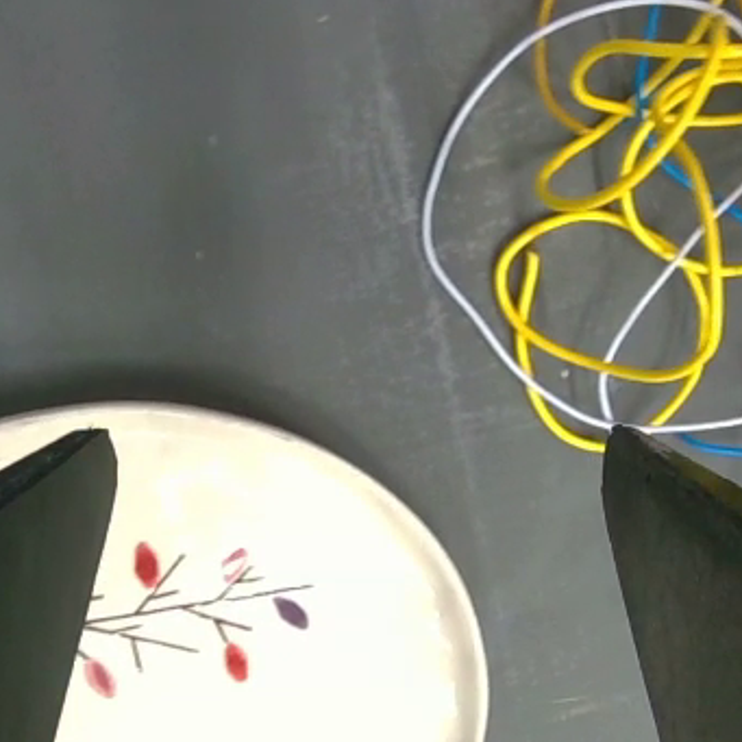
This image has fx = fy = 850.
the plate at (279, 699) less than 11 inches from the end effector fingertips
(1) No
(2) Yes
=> 2
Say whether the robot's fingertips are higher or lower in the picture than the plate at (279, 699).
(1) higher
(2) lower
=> 1
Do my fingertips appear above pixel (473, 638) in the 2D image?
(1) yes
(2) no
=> 1
